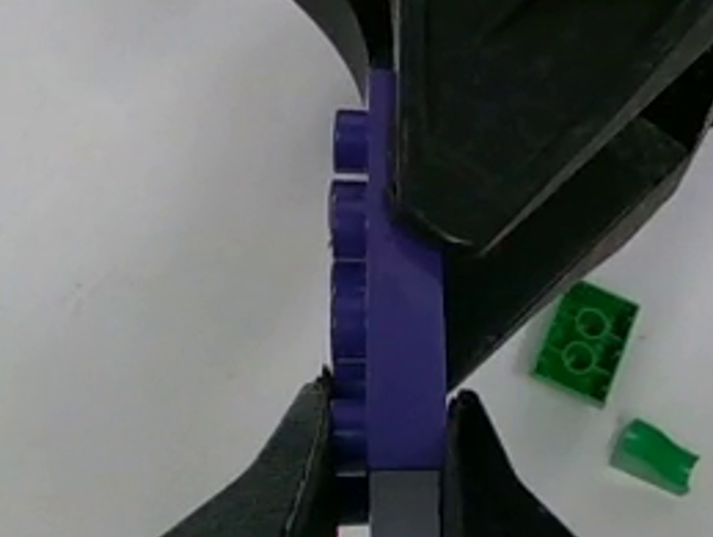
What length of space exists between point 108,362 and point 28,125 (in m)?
0.11

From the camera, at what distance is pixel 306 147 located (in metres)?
0.47

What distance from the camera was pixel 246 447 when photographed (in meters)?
0.41

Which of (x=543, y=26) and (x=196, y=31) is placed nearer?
(x=543, y=26)

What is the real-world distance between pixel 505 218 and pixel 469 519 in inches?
2.12

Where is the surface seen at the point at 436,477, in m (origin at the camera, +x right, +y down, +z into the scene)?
(0.010, 0.025, 0.130)

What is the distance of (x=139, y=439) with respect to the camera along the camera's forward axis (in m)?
0.41

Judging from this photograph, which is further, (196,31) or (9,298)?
(196,31)

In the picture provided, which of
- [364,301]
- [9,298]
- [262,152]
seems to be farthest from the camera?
[262,152]

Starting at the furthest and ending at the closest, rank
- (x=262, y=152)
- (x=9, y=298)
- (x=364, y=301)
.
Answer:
(x=262, y=152) > (x=9, y=298) > (x=364, y=301)

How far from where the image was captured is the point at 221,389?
421mm

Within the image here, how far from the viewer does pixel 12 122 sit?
461 millimetres

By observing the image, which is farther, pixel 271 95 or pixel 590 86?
pixel 271 95

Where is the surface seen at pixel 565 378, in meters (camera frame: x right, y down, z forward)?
(0.082, 0.043, 0.417)

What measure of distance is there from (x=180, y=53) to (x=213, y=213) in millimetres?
81

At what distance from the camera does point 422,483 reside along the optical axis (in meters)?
0.13

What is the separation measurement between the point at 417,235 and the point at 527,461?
29.2 cm

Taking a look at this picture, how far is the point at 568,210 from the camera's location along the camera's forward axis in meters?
0.21

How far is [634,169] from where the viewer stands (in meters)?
0.21

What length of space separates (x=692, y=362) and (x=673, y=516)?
67 millimetres

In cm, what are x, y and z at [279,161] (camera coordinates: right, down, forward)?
(-3.2, -4.6, 46.6)

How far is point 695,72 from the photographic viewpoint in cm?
19.8

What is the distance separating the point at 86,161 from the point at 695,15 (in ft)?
1.14
